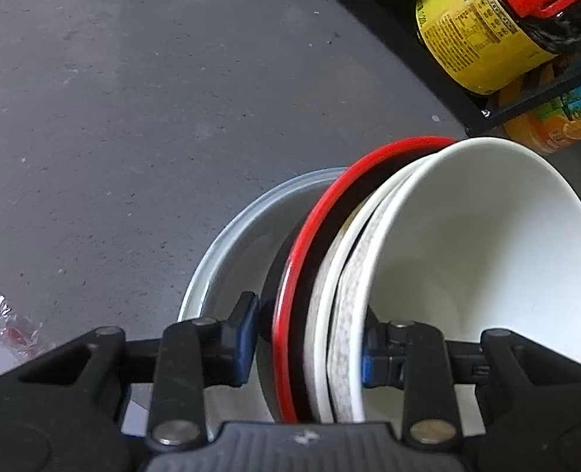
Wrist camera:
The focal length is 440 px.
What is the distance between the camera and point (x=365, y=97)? 294 mm.
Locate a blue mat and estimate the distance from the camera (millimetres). Not in this picture.
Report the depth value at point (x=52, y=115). 205 mm.
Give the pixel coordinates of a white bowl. (x=487, y=254)
